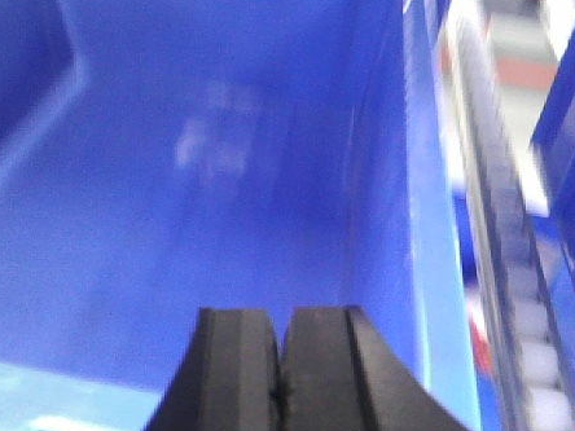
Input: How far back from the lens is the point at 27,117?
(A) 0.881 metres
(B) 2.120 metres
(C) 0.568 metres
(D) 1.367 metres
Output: C
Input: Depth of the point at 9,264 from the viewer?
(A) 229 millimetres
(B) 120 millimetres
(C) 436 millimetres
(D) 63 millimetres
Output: C
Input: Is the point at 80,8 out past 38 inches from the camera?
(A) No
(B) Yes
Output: A
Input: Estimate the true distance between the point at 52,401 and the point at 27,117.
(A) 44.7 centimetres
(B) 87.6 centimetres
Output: A
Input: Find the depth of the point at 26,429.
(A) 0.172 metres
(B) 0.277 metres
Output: A
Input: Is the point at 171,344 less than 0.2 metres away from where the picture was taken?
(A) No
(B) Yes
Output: A
